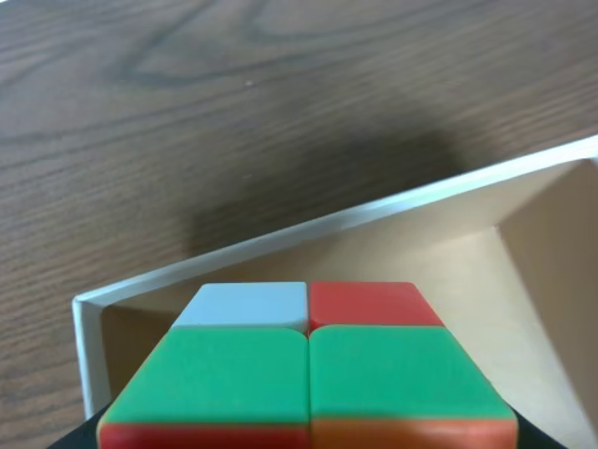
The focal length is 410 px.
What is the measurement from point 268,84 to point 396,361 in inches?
9.05

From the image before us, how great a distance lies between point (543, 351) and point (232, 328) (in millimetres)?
188

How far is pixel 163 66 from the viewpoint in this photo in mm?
275

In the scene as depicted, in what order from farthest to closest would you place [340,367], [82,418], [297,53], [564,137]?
[297,53], [564,137], [82,418], [340,367]

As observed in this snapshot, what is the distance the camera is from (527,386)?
0.197 m

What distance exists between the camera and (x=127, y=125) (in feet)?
0.865

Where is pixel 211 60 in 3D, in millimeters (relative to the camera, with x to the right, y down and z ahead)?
(-59, -111, 273)

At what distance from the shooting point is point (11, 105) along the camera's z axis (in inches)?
10.84

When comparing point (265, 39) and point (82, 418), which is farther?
point (265, 39)

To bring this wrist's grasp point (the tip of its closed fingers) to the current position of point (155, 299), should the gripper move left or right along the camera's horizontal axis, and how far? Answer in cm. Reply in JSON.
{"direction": "left", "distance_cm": 5.0}

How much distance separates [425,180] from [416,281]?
0.200 ft

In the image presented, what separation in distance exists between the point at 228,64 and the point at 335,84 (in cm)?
7.4

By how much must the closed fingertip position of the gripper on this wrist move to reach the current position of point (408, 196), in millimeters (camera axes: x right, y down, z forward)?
(35, -43, 35)

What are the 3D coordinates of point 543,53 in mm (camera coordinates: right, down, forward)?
(157, -110, 254)

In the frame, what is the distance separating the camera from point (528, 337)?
203mm

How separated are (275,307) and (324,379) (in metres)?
0.027

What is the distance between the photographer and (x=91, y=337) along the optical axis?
0.405 feet

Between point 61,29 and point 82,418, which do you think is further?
point 61,29

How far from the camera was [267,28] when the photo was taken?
27.7 cm

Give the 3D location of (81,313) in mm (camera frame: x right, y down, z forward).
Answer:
(-66, 27, 123)

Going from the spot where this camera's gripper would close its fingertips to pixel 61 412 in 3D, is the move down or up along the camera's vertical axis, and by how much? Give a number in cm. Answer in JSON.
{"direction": "down", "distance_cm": 6.5}

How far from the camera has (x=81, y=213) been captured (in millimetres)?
247

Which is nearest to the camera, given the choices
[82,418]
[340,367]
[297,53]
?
[340,367]

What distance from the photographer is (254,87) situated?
26.4 cm

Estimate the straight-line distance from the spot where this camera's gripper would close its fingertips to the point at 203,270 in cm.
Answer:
5.2

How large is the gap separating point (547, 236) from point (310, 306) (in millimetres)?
133

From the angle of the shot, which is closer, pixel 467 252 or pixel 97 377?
pixel 97 377
